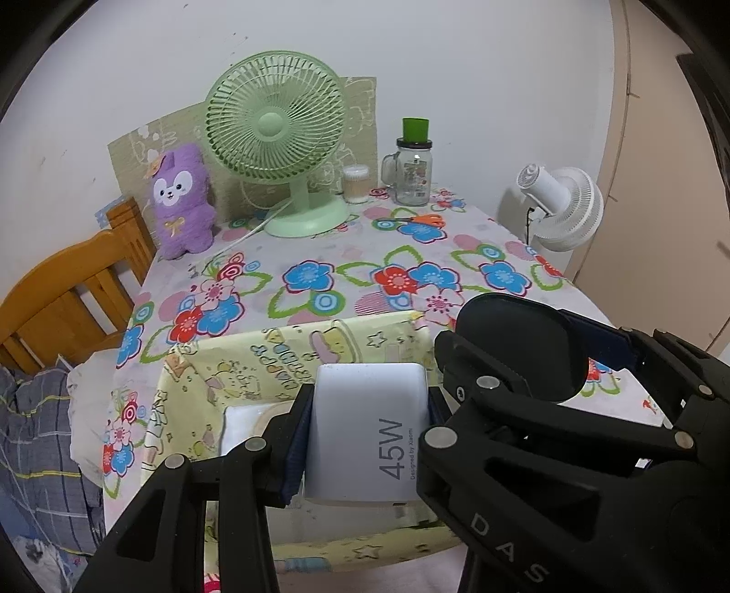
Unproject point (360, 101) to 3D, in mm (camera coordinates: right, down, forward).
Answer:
(-16, -472, 474)

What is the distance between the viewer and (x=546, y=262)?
16.18 inches

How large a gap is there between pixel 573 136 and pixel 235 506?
1245mm

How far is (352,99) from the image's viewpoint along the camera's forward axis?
0.466 m

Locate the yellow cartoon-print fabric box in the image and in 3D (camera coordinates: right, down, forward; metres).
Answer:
(256, 365), at (-0.084, 0.035, 0.198)

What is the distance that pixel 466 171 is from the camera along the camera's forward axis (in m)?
0.683

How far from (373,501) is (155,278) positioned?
0.545m

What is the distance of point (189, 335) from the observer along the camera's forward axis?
0.316 meters

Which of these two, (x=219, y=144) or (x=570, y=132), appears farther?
(x=570, y=132)

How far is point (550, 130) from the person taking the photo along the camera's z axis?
0.635 meters

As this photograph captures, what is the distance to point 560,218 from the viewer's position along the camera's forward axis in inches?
24.99

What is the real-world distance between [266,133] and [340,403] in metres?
0.365

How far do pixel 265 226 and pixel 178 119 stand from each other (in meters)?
0.316

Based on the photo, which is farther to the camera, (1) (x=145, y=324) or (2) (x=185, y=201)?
(2) (x=185, y=201)

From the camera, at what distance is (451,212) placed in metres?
0.533

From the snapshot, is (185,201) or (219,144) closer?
(219,144)

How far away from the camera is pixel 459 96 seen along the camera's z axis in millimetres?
514

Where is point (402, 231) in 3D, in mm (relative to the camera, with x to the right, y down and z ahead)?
(61, -152, 471)
